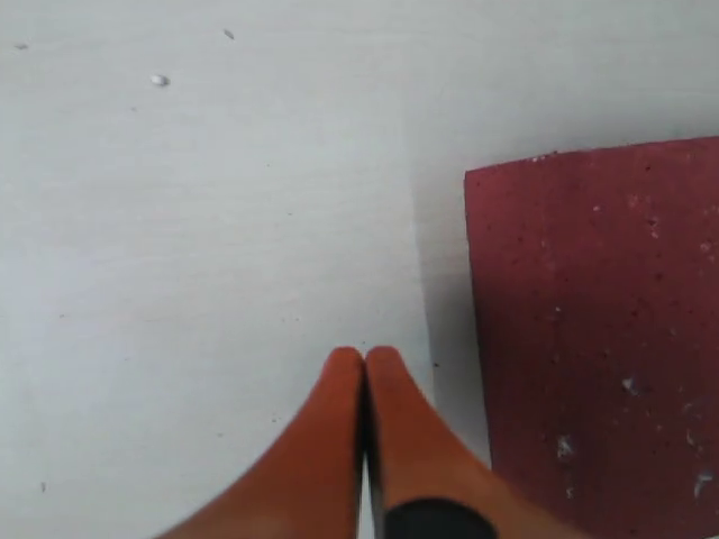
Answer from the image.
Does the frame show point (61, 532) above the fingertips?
No.
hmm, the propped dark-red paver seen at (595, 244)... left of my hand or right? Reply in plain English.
In this image, the propped dark-red paver seen at (595, 244) sits on the gripper's right.
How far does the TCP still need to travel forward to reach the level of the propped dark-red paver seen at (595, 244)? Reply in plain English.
Ignoring sideways offset, the propped dark-red paver seen at (595, 244) is ahead of the fingertips along the approach axis by 3.9 cm.
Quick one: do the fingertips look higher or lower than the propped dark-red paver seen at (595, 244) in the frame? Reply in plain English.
In the frame, the fingertips appear lower than the propped dark-red paver seen at (595, 244).
